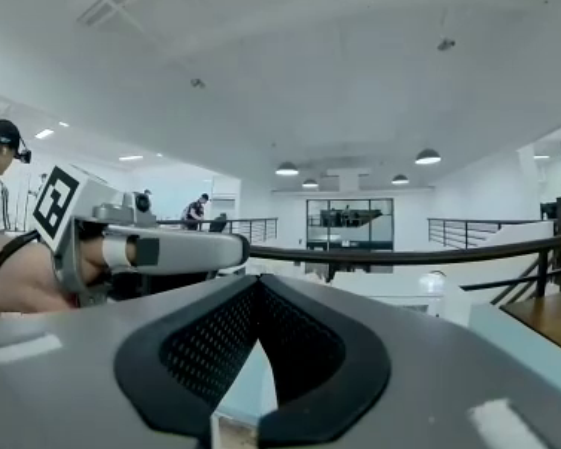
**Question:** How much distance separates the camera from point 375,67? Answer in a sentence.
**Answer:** Point 375,67 appears at a camera distance of 2.98 m.

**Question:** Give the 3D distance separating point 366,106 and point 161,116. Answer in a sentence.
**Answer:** Point 161,116 lies at a distance from point 366,106 of about 4.18 m.

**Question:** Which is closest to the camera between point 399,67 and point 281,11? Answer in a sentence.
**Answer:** When point 399,67 and point 281,11 are compared by distance to the camera, the closer is point 281,11.

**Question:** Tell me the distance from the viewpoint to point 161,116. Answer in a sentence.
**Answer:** Point 161,116 has a depth from the camera of 3.12 m.

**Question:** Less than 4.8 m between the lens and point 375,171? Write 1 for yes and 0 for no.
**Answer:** 0

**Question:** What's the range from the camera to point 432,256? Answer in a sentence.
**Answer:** Point 432,256 has a depth from the camera of 1.27 m.

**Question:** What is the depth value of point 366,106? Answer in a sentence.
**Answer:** The distance between the lens and point 366,106 is 4.28 m.

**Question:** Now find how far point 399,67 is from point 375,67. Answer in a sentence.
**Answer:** distance from point 375,67 to point 399,67 is roughly 0.43 m

